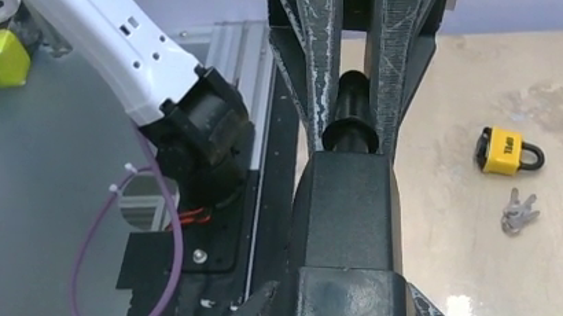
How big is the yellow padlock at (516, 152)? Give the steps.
Real size ≈ 7.4 cm
Edge pixels: (477, 148), (542, 155)
Size in the image = √((542 − 477)² + (155 − 148)²) = 65 px
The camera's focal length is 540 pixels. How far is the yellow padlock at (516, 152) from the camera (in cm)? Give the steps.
Distance from the camera = focal length × real size ÷ size in the image = 540 × 7.4 ÷ 65 = 61.5 cm
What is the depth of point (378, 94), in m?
0.135
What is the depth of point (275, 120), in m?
0.652
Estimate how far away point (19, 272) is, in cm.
54.6
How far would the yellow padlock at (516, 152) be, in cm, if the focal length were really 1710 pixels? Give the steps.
Distance from the camera = focal length × real size ÷ size in the image = 1710 × 7.4 ÷ 65 = 194.7 cm
